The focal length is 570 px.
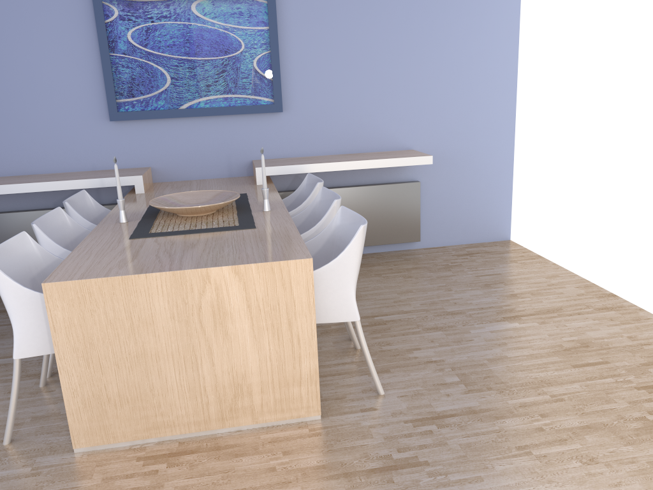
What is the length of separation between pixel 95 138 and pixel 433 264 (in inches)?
106

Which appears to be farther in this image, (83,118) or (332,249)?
(83,118)

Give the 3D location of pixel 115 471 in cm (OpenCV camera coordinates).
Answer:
(-80, 86, 214)

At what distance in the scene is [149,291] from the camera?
214cm

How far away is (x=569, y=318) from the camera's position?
329cm

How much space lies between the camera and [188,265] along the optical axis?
7.22 feet

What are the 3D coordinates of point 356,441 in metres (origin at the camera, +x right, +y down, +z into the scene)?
(0.12, 0.78, 2.25)

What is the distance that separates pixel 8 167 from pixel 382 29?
2949mm

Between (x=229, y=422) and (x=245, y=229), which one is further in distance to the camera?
(x=245, y=229)

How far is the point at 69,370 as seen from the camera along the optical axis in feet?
7.11

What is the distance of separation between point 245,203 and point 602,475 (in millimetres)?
2248

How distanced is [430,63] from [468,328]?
2256 millimetres

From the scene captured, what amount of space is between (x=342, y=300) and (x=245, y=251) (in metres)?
0.47

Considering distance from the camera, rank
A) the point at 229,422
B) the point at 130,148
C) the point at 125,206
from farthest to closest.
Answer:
the point at 130,148 > the point at 125,206 > the point at 229,422

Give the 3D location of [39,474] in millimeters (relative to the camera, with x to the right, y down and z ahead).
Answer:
(-1085, 867, 2140)

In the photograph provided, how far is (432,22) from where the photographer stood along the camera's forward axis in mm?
4354

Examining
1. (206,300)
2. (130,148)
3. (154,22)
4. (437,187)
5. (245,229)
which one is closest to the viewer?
(206,300)

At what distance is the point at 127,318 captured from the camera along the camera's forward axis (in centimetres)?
215

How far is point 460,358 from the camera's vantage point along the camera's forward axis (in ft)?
9.46

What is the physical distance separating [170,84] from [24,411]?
245 centimetres

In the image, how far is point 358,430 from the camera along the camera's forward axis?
232 centimetres

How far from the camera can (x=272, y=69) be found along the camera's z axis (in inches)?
164

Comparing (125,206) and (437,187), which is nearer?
(125,206)
